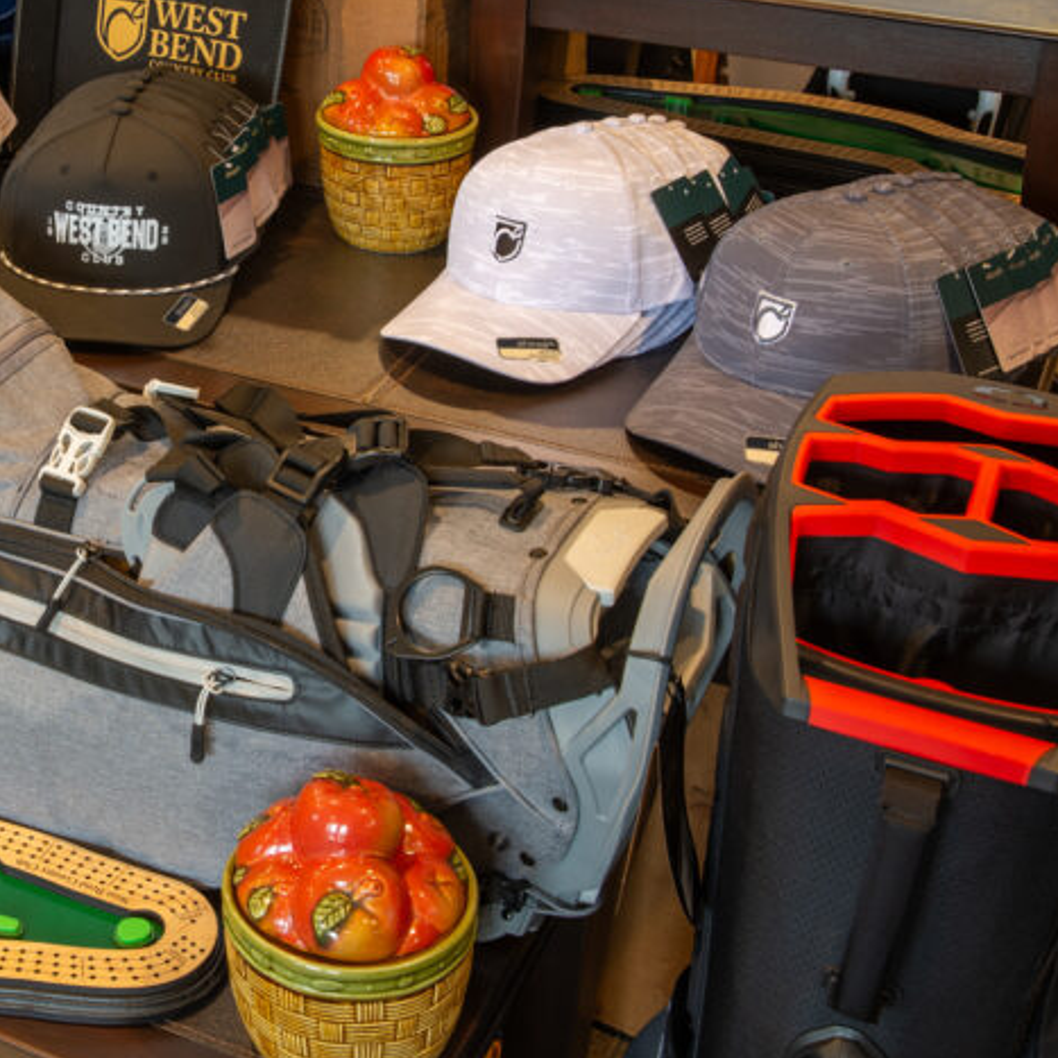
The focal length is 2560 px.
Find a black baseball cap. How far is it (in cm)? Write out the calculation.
Pixel: (123, 216)
Edge pixels: (114, 75), (132, 345)
Size in the image = √((132 - 114)² + (345 - 75)²) = 271 px
True size ≈ 20.1 cm
Depth = focal length · true size / size in the image = 2560 · 20.1 / 271 = 189.9 cm
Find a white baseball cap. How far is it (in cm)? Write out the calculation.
Pixel: (567, 252)
Edge pixels: (433, 350), (705, 139)
Size in the image = √((705 - 433)² + (350 - 139)²) = 344 px
True size ≈ 24.7 cm
Depth = focal length · true size / size in the image = 2560 · 24.7 / 344 = 183.8 cm
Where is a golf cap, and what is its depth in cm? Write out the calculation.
Pixel: (823, 304)
Edge pixels: (633, 429), (997, 198)
Size in the image = √((997 - 633)² + (429 - 198)²) = 431 px
True size ≈ 28.9 cm
Depth = focal length · true size / size in the image = 2560 · 28.9 / 431 = 171.7 cm
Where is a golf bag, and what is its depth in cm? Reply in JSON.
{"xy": [91, 565], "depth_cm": 142.9}
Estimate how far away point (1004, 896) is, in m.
1.282
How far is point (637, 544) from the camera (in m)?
1.380
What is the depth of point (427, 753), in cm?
138.6
